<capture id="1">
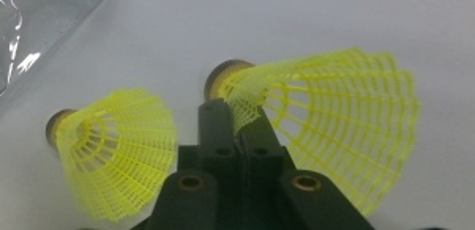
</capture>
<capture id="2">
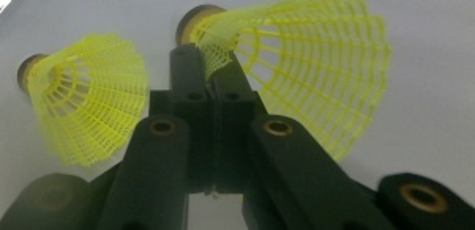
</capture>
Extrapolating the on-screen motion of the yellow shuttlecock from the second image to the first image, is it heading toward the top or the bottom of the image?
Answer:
the bottom
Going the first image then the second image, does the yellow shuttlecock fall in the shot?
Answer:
no
